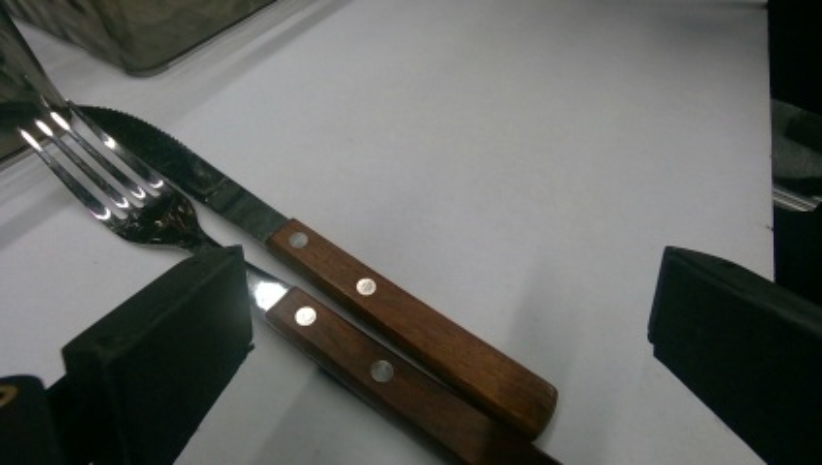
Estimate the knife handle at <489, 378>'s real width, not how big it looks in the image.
0.014m

